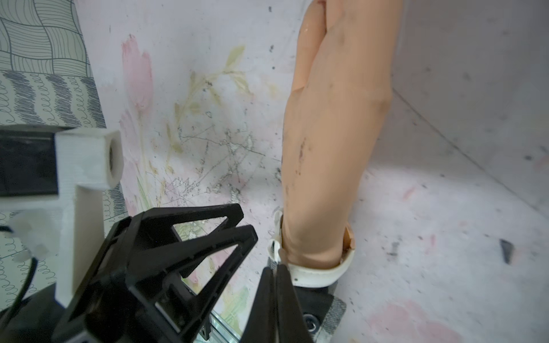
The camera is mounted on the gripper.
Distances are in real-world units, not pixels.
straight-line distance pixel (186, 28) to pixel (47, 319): 25 cm
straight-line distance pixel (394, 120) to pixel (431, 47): 4 cm
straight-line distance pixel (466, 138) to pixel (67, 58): 70 cm
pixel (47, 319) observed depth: 11 cm
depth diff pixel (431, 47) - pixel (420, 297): -3 cm
